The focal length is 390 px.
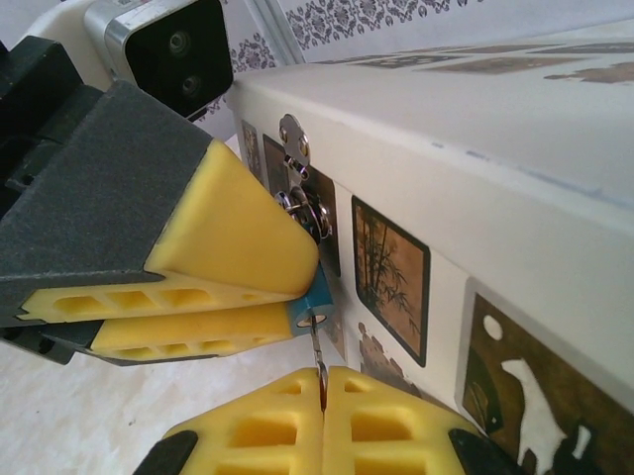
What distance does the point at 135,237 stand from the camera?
7.7 centimetres

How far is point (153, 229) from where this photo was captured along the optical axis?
3.09 inches

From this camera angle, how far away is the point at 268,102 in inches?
4.89

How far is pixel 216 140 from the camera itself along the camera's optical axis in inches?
3.59

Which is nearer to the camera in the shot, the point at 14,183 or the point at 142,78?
the point at 14,183

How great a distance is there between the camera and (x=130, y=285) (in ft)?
0.26

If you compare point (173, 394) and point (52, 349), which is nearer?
point (52, 349)

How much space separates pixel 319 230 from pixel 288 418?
0.06 metres

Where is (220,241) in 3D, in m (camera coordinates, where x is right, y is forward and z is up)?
(-0.021, 0.083, 0.000)

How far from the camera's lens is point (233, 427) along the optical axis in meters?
0.07

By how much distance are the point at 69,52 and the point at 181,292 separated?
3.70 inches

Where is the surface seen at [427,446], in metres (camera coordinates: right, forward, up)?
(0.017, 0.059, -0.032)

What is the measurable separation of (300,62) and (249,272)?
2.465 feet

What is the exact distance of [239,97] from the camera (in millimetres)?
158

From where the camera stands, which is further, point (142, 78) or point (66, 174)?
point (142, 78)

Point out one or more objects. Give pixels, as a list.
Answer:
- key [318, 351]

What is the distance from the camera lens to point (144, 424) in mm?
248

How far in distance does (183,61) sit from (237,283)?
98 millimetres
